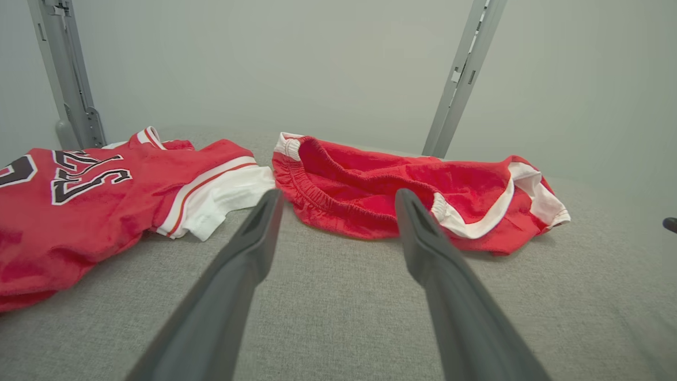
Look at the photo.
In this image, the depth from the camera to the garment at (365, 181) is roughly 31.6 cm.
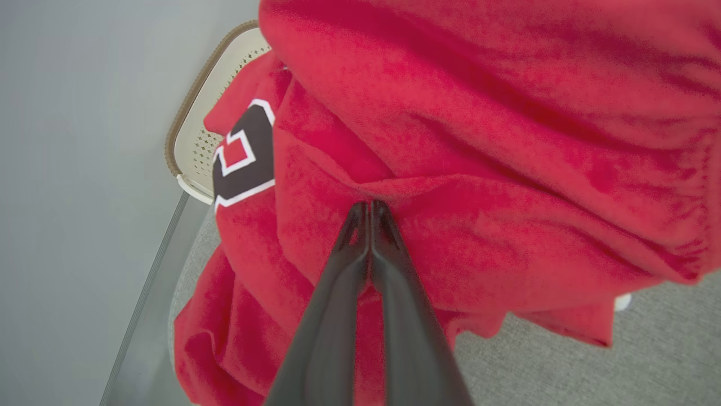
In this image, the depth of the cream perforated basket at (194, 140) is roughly 47.3 cm.
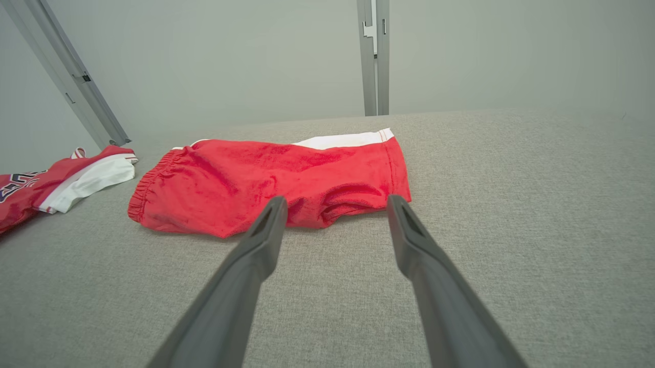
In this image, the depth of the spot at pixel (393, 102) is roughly 76.6 cm.
